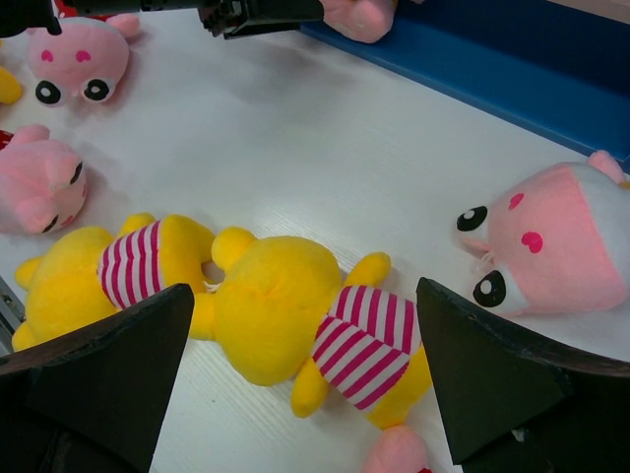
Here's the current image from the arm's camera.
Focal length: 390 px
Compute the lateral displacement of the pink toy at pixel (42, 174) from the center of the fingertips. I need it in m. It comes to 0.273m left.
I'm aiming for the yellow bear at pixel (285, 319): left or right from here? Left, judging by the image.
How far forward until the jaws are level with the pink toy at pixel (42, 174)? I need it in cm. Roughly 22.2cm.
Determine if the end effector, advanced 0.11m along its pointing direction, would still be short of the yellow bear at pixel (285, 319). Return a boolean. False
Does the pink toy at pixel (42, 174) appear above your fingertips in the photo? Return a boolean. True.
